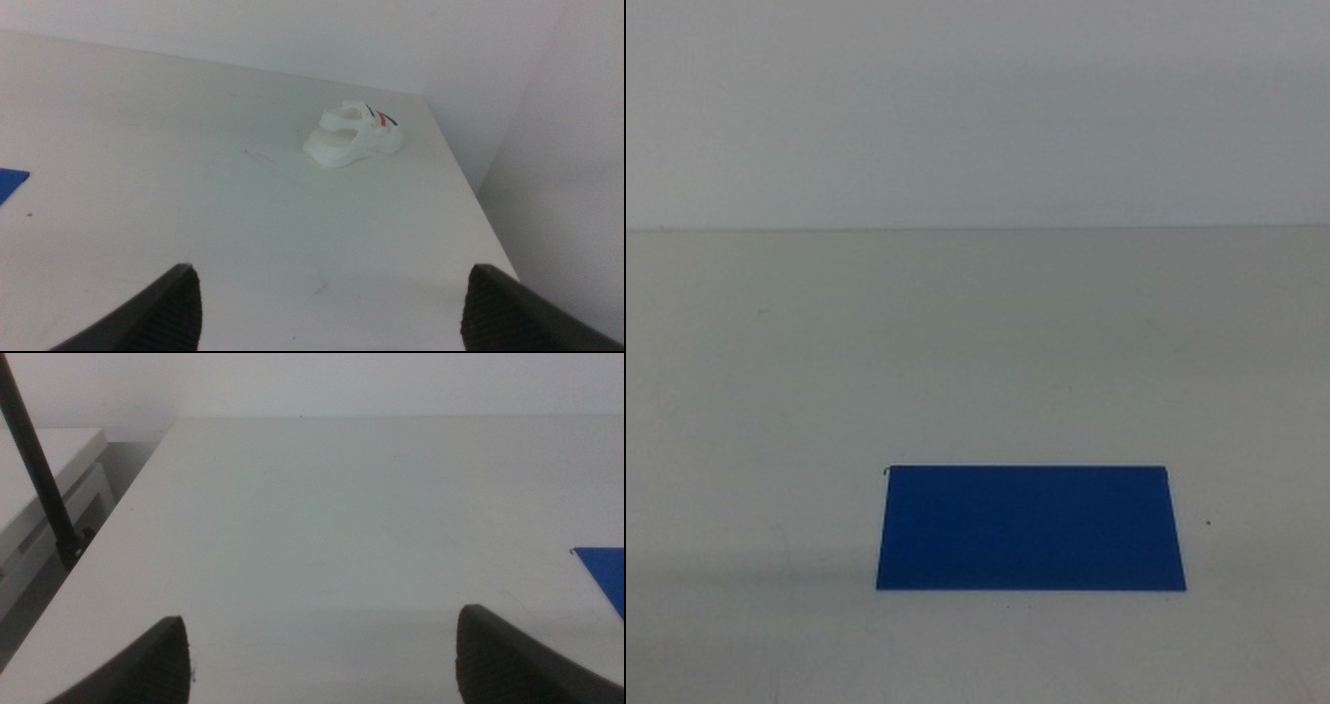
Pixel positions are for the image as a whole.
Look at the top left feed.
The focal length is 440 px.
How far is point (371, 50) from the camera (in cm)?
62.8
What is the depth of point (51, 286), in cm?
27.9
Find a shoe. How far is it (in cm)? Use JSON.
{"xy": [353, 135], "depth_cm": 48.0}
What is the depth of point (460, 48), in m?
0.625
